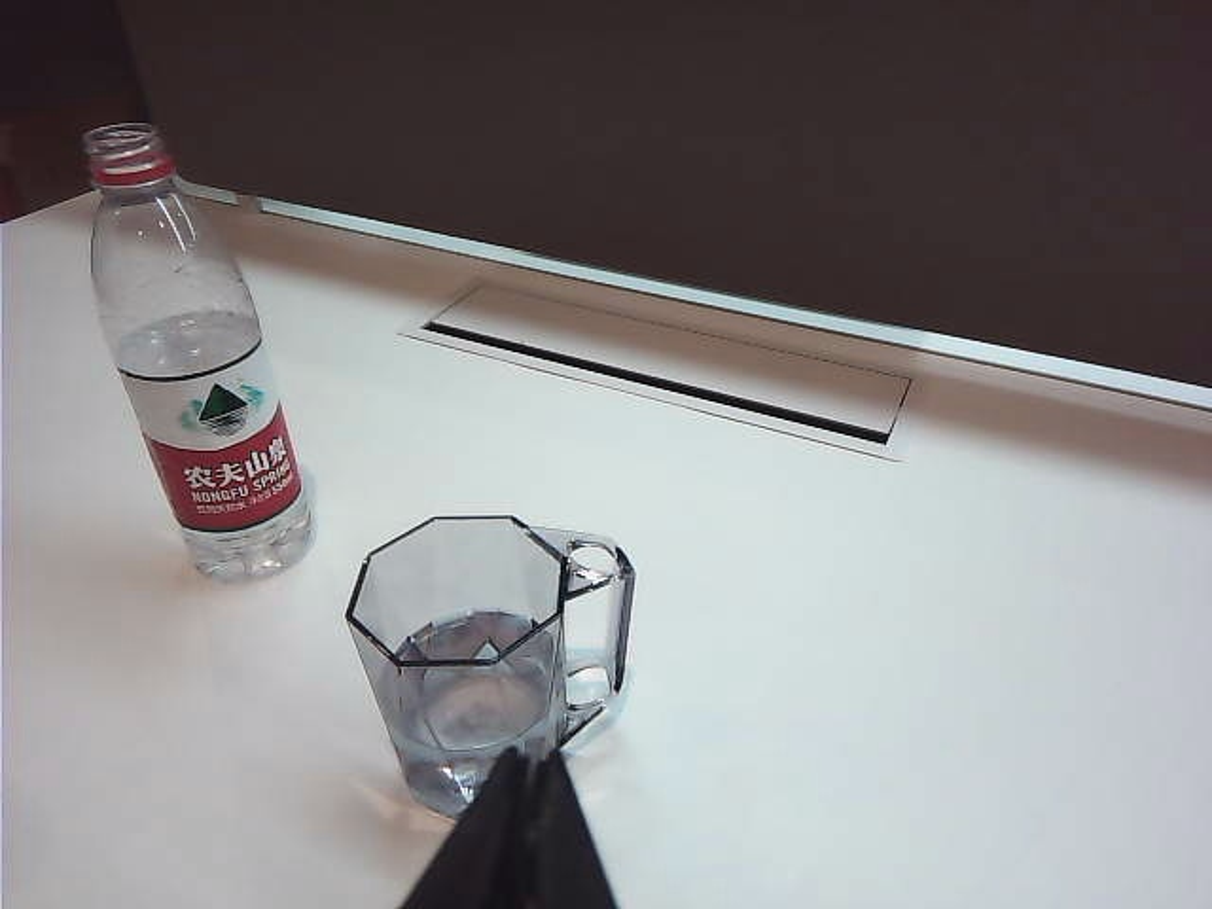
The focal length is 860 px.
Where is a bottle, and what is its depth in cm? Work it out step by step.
Location: (199, 358)
Edge pixels: (119, 126), (257, 575)
Size in pixels = √((257 - 119)² + (575 - 126)²) = 470 px
Real size ≈ 22.6 cm
Distance from the camera = focal length × real size / size in pixels = 860 × 22.6 / 470 = 41.4 cm
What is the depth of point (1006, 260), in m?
0.608
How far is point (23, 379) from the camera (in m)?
0.633
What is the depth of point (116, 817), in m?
0.353
